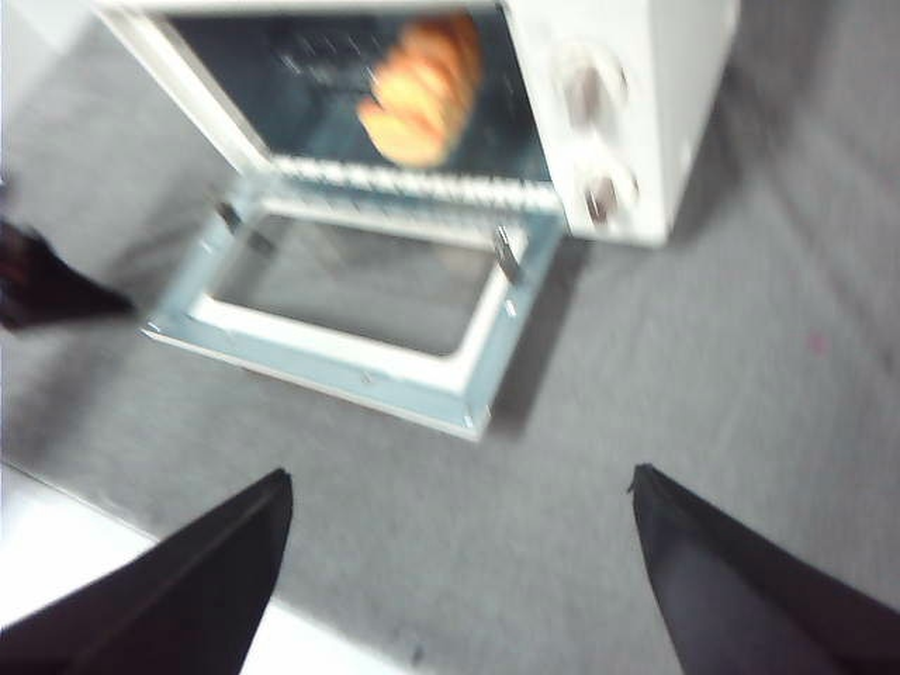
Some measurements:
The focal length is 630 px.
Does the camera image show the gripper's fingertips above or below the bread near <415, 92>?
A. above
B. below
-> B
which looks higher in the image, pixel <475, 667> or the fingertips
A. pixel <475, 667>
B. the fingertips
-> B
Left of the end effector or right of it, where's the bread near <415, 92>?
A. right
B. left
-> B
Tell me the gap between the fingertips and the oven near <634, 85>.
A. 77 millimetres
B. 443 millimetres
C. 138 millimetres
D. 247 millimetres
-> D
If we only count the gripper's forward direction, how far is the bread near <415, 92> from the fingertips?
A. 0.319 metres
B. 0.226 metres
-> A
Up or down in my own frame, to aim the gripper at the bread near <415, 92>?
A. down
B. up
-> B
